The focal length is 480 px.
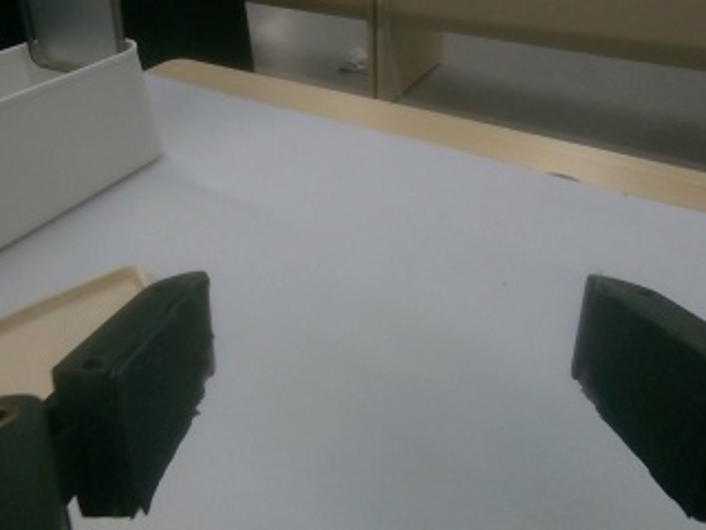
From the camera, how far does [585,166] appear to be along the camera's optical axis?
0.43m

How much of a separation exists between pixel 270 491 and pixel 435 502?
0.07 m

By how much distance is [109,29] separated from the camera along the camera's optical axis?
366 mm

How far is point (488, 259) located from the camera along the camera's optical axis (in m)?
0.31

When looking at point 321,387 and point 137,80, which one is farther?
point 137,80

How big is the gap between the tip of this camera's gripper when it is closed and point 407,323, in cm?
16.8

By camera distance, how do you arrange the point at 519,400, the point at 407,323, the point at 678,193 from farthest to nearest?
the point at 678,193 > the point at 407,323 > the point at 519,400

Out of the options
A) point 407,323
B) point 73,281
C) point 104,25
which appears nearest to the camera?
point 407,323

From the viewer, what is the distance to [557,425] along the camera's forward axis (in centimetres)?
22.8

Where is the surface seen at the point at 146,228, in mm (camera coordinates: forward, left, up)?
(352, 152, 27)

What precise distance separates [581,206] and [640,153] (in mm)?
1587

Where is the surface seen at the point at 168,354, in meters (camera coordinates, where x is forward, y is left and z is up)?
(0.075, 0.029, -0.014)

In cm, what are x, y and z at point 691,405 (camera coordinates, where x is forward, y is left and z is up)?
(6.9, -4.9, -2.0)

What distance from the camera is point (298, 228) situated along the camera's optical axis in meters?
0.34

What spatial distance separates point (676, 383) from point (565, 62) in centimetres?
255.7

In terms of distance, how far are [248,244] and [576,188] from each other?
9.79 inches

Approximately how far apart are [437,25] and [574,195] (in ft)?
5.02

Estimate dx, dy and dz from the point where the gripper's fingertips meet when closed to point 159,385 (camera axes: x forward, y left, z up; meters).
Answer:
(-0.040, 0.037, -0.011)

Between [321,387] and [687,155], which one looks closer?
[321,387]

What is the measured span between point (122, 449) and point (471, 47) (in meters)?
2.70

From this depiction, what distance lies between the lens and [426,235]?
33.2cm

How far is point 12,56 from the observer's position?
0.38 meters

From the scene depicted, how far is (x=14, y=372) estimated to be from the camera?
0.860ft

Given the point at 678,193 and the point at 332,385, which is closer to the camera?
the point at 332,385

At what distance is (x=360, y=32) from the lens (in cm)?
265.8

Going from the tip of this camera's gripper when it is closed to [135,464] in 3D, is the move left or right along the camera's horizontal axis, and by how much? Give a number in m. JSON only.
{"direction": "left", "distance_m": 0.038}

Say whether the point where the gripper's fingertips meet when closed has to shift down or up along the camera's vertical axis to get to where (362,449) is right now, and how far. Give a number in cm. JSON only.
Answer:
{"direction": "down", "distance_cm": 7.9}
